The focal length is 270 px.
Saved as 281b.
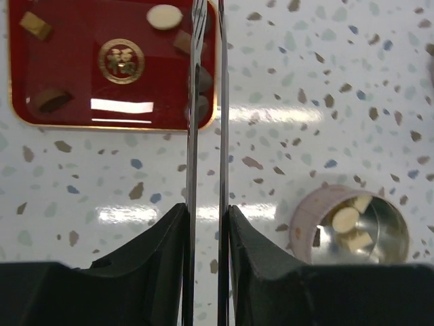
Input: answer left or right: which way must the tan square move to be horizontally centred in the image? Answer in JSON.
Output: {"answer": "right"}
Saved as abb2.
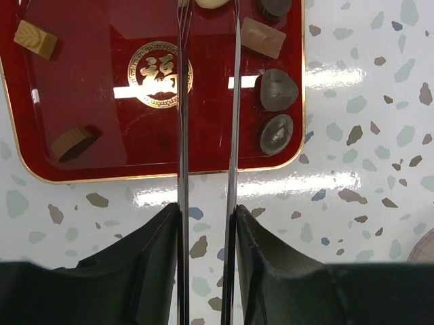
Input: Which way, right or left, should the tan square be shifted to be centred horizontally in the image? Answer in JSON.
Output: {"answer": "right"}
